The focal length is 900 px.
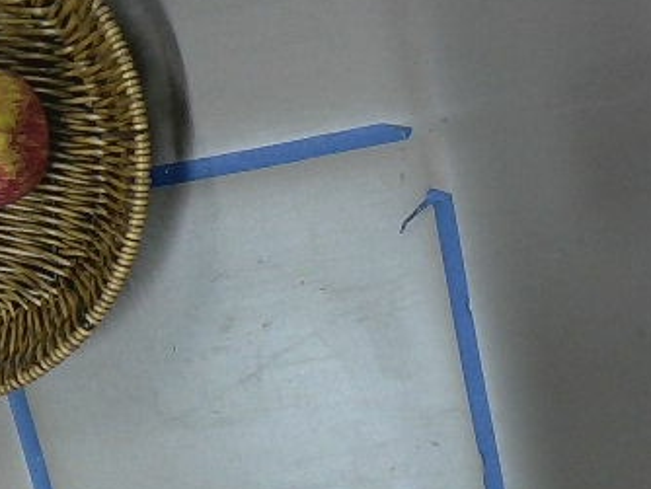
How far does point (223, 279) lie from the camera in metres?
0.462

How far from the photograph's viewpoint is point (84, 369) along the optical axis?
48.0 cm

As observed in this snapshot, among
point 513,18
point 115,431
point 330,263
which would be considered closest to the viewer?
point 513,18

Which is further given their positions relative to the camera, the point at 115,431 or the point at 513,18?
the point at 115,431

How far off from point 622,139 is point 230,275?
20.3 cm

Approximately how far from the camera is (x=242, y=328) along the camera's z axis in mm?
463

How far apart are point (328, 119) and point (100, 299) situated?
0.136 meters

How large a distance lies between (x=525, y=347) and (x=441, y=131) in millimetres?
114

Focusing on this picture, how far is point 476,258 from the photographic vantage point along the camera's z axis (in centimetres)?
44.0

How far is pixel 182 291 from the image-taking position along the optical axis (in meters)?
0.466

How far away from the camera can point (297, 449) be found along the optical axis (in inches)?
18.37

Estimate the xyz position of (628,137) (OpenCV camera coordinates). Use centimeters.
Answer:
(14.4, -5.2, 42.1)

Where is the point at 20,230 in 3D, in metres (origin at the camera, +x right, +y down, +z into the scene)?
(-0.149, -0.006, 0.472)

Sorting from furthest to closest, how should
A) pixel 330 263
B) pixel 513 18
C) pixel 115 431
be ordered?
pixel 115 431 > pixel 330 263 > pixel 513 18

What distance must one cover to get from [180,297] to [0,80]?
0.413 feet

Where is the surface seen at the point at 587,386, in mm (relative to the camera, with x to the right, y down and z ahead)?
(131, 71, 438)

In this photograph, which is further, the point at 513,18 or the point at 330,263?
the point at 330,263

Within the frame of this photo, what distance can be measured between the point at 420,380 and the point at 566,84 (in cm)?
16.2

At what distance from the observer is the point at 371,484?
462 millimetres

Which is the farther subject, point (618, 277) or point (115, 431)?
point (115, 431)

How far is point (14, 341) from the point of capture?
0.466m

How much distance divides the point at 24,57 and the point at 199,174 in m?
0.097

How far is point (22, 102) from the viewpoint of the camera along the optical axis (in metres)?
0.428
